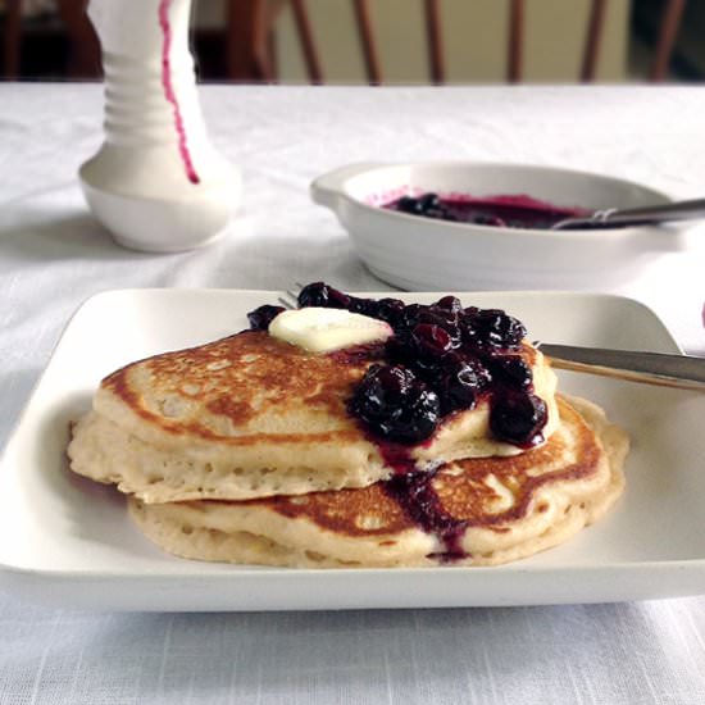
Before I go further, how long is the stack of pancakes? [centimeters]
13.6 cm
wondering how long the top pancake at (254,423) is
[centimeters]
12.1 cm
The bottom pancake at (414,509) or the pat of butter bigger?
The bottom pancake
Could you estimate how far the top pancake at (254,423) is from the camera? [centimeters]
39.9 cm
